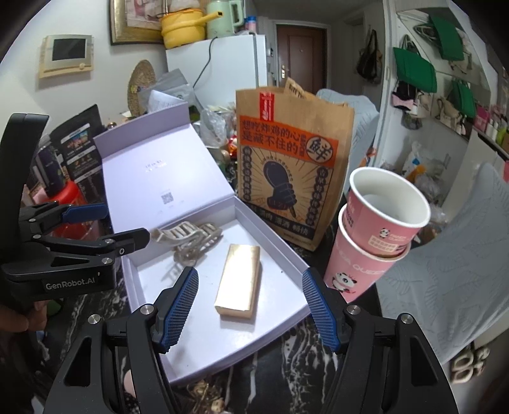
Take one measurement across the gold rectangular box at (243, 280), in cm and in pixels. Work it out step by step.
True size ≈ 4.6 cm
Edges: (221, 276), (257, 283)
Size in the image = √((257 − 221)² + (283 − 276)²) = 37 px
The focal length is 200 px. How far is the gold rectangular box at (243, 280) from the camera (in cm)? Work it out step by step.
Distance = focal length × true size / size in the image = 200 × 4.6 / 37 = 24.9 cm
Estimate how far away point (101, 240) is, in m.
0.111
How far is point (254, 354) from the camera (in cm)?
20.3
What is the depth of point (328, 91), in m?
0.640
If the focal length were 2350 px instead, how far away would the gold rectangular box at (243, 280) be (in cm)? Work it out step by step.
Distance = focal length × true size / size in the image = 2350 × 4.6 / 37 = 292.2 cm
